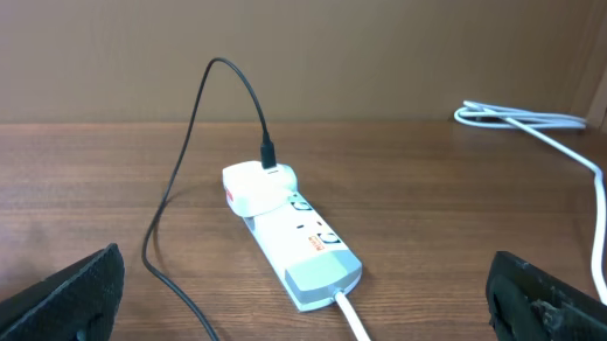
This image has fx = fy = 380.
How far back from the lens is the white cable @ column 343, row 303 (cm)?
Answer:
29.7 centimeters
